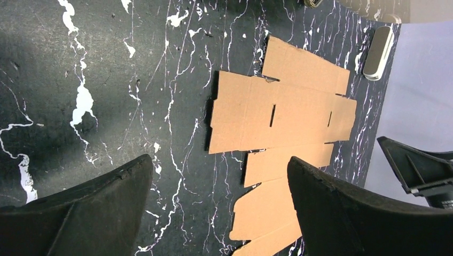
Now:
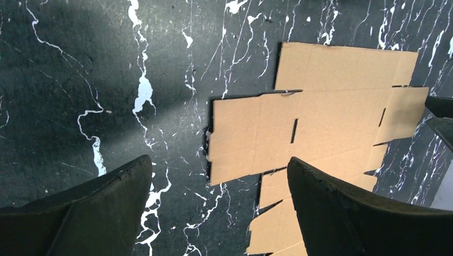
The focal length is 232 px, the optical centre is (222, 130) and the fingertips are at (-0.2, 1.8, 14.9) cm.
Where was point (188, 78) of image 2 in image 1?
[132, 88]
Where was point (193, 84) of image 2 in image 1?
[138, 94]
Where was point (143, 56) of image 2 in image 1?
[82, 64]
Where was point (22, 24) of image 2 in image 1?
out of view
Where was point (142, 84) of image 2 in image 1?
[81, 93]
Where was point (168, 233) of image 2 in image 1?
out of view
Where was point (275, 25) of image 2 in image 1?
[215, 39]
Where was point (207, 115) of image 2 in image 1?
[154, 126]
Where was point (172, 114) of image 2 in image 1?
[116, 126]
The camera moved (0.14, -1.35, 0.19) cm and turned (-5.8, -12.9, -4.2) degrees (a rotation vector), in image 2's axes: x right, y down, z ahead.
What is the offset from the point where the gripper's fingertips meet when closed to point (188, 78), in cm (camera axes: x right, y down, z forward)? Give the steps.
Match in image 1: (132, 88)
Lens distortion: small
Corrected for the turn = (132, 88) rotated by (5.8, 12.9, 4.2) degrees = (191, 62)
Shift in y = 62 - 78 = -16 px
Pixels from centre = 62 - 130 = -68 px
Depth = (focal length * move down - pixels from centre * move ahead) / shift = (232 * (-1.35) - (-68) * 0.19) / (-16) = (-313.2 - (-12.92)) / (-16) = -300.28 / (-16) = 18.8 cm
Right of the camera = (x - centre x) * depth / focal length = (188 - 222) * 18.8 / 232 = -2.8 cm
Down from the camera = (y - centre y) * depth / focal length = (78 - 130) * 18.8 / 232 = -4.2 cm
Offset = (right, down, depth) - fingertips = (-2.8, -4.2, 18.8) - (-0.2, 1.8, 14.9) = (-2.6, -6.0, 3.9) cm
Between the fingers? no
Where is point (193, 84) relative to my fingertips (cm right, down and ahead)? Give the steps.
Match in image 1: (138, 94)
Lens distortion: small
Corrected for the turn = (138, 94) rotated by (5.8, 12.9, 4.2) degrees = (196, 68)
Shift in y = 68 - 84 = -16 px
Pixels from centre = 68 - 130 = -62 px
Depth = (focal length * move down - pixels from centre * move ahead) / shift = (232 * (-1.35) - (-62) * 0.19) / (-16) = (-313.2 - (-11.78)) / (-16) = -301.42 / (-16) = 18.8 cm
Right of the camera = (x - centre x) * depth / focal length = (193 - 222) * 18.8 / 232 = -2.4 cm
Down from the camera = (y - centre y) * depth / focal length = (84 - 130) * 18.8 / 232 = -3.7 cm
Offset = (right, down, depth) - fingertips = (-2.4, -3.7, 18.8) - (-0.2, 1.8, 14.9) = (-2.2, -5.5, 3.9) cm
Between the fingers? no
